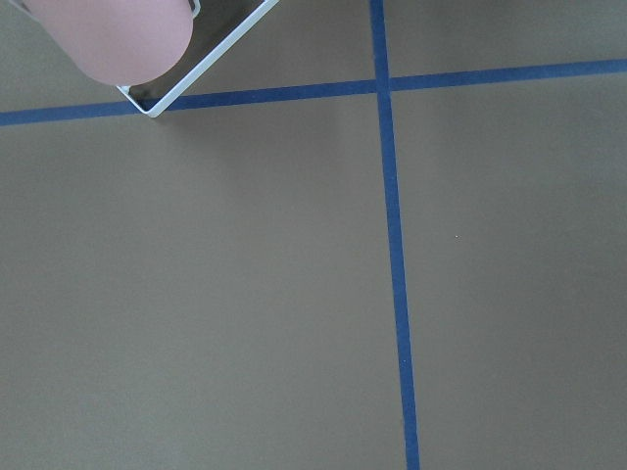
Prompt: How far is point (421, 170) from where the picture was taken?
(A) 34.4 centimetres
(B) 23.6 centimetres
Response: (A) 34.4 centimetres

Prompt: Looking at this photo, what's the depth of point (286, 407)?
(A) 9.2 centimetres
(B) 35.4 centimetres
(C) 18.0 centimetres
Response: (B) 35.4 centimetres

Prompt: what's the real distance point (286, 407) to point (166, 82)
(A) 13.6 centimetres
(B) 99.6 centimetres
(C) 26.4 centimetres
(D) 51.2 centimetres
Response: (C) 26.4 centimetres

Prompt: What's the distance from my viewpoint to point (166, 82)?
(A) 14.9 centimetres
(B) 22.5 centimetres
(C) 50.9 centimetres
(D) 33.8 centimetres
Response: (D) 33.8 centimetres

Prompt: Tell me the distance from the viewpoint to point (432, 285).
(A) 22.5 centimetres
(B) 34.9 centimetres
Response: (B) 34.9 centimetres

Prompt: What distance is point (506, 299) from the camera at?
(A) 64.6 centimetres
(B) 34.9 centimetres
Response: (B) 34.9 centimetres

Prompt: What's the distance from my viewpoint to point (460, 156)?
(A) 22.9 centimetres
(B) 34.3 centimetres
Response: (B) 34.3 centimetres

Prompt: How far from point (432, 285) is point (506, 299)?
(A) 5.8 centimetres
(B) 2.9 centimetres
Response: (A) 5.8 centimetres

